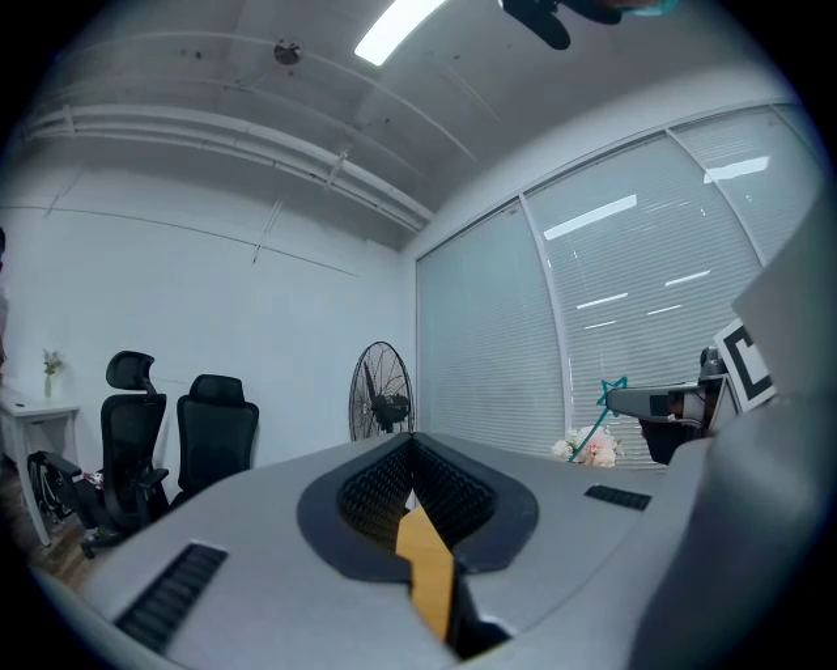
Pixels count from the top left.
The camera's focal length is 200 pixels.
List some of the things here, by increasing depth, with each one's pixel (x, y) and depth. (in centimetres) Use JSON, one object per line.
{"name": "black standing fan", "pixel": [381, 401], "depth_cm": 111.2}
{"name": "window blind", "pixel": [489, 365], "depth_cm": 117.7}

